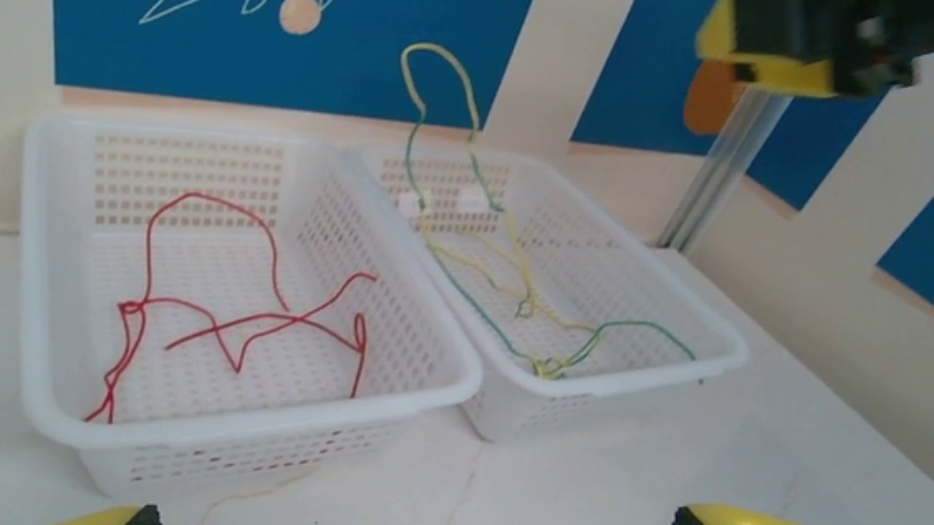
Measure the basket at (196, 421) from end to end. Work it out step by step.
Physical size ≈ 26.2 cm
Opposite edges: (22, 308), (446, 308)
Size in the image = 446 − 22 = 424 px
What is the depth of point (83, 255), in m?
0.537
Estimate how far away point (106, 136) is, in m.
0.541
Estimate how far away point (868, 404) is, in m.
0.750
